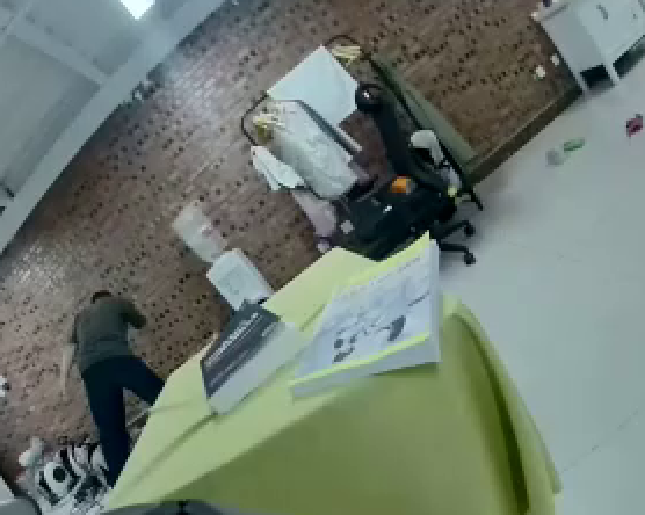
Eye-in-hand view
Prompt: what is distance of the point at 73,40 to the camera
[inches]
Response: Its depth is about 84.2 in.

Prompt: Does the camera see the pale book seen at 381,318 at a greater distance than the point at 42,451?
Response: no

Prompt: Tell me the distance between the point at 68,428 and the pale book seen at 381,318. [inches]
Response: Around 169.3 in, point to point.

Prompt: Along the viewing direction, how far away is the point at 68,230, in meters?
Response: Its depth is about 2.749 m.

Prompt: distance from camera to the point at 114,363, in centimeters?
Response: Looks like 162.9 cm.

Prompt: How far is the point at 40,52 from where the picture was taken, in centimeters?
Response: It's about 194.9 cm away.

